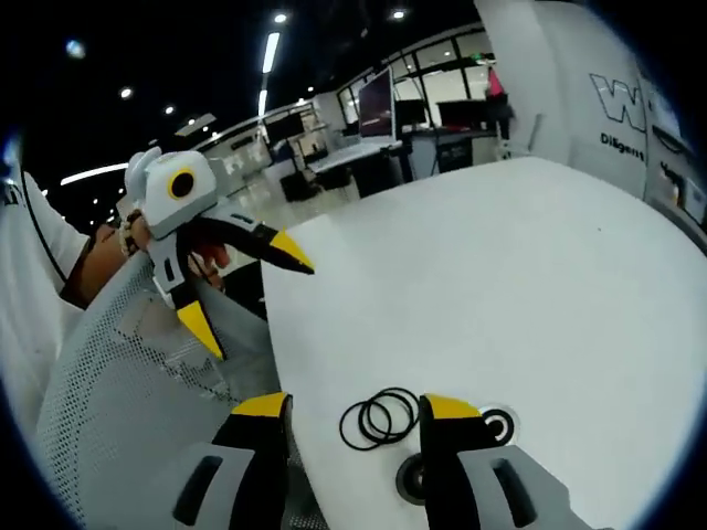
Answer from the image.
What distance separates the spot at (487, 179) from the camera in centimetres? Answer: 53.8
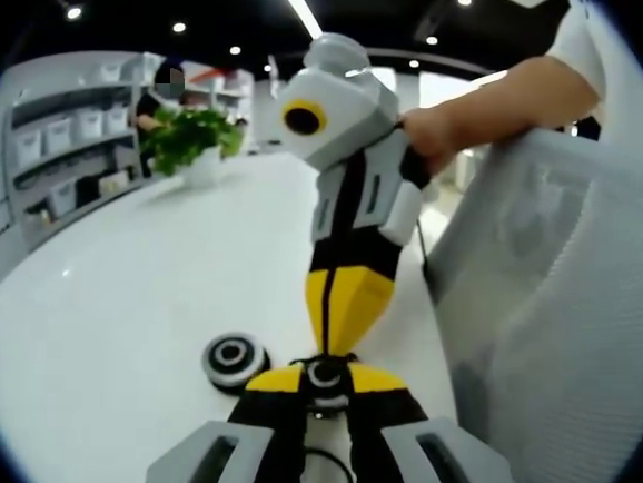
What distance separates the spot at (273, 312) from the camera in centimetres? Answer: 19.0
